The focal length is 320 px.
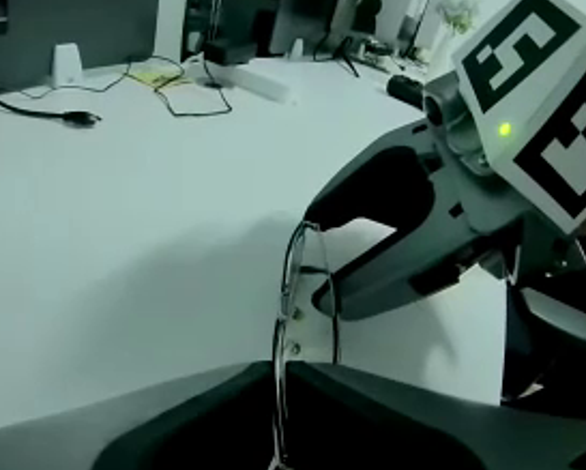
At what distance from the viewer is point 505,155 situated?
10.8cm

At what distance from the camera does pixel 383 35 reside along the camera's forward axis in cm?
103.6

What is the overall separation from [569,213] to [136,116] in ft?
1.357

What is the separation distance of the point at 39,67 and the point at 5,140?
15.9 centimetres

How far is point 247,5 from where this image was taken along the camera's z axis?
106.8 cm

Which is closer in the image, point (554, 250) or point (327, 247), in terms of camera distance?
point (554, 250)

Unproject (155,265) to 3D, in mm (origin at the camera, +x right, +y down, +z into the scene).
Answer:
(-94, 22, 212)

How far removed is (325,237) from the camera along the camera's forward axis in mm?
281

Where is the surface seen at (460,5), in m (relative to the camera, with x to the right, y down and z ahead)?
(0.565, -0.748, 0.862)

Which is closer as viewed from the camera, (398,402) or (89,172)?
(398,402)

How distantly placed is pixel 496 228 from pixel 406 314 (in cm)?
12.5

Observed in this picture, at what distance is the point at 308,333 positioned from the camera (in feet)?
0.667

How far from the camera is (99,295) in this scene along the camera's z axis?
0.182 m

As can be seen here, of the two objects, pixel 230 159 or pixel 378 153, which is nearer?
pixel 378 153

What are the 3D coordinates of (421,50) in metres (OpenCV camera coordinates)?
(0.790, -1.101, 1.715)

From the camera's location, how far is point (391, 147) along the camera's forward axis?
8.41 inches

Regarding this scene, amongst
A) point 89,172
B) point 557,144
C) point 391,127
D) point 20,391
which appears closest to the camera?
point 557,144

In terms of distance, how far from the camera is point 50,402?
0.428 ft

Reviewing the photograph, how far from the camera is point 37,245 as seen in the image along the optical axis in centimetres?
19.0

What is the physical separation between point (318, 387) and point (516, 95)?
0.130 meters

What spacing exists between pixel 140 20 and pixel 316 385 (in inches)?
21.95

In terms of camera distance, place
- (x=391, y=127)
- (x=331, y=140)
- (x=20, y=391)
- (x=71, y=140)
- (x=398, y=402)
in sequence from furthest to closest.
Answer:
(x=391, y=127) > (x=331, y=140) > (x=71, y=140) > (x=20, y=391) > (x=398, y=402)

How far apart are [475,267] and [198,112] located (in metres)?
0.380
